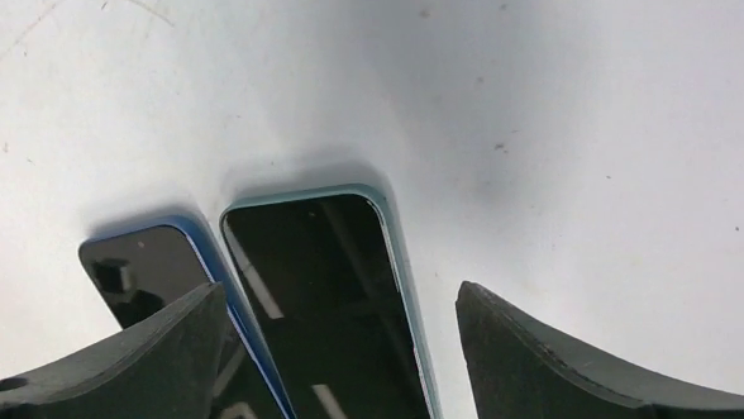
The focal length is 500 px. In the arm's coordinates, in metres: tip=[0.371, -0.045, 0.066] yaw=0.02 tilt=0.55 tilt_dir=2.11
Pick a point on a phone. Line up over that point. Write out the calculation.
Phone: at (318, 262)
Spot straight below the gripper: (376, 233)
Offset right in the picture: about -0.024 m
Offset up in the picture: about -0.017 m
Picture right, in the arm's axes = (cos(yaw), sin(yaw)) = (cos(0.02), sin(0.02)) = (1.000, 0.020)
Picture up, in the arm's axes = (-sin(yaw), cos(yaw)) = (-0.020, 1.000)
Move = offset right * picture right + offset up * picture up = -0.024 * (1.000, 0.020) + (-0.017) * (-0.020, 1.000) = (-0.024, -0.017) m
New position = tip + move = (0.371, -0.045) + (-0.024, -0.017) = (0.347, -0.062) m
Distance to move = sqrt((-0.024)^2 + (-0.017)^2) = 0.029 m
Lined up before moving (within 0.02 m)? 0.029 >= 0.02, so no
